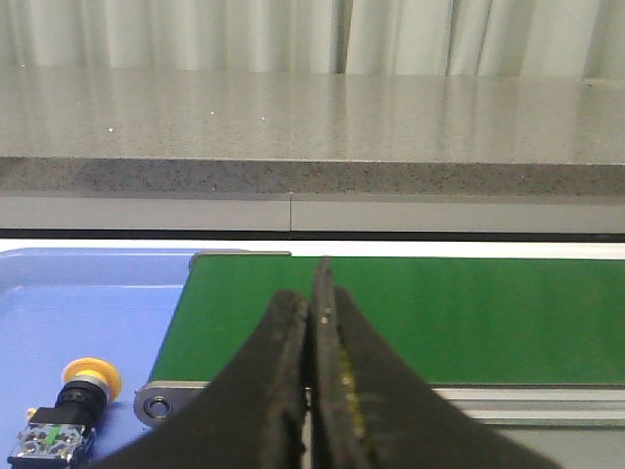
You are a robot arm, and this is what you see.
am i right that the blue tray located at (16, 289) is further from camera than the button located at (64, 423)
Yes
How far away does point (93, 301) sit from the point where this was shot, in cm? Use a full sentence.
The estimated depth of point (93, 301) from the camera is 49.7 cm.
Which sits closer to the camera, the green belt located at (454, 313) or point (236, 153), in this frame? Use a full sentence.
Between the green belt located at (454, 313) and point (236, 153), the one more in the foreground is the green belt located at (454, 313).
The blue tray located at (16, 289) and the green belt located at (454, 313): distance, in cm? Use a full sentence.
The distance separating the blue tray located at (16, 289) and the green belt located at (454, 313) is roughly 39.0 cm.
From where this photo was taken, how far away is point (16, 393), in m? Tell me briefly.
In camera coordinates, point (16, 393) has a depth of 0.395 m.
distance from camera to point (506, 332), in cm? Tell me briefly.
Point (506, 332) has a depth from the camera of 35.8 cm.
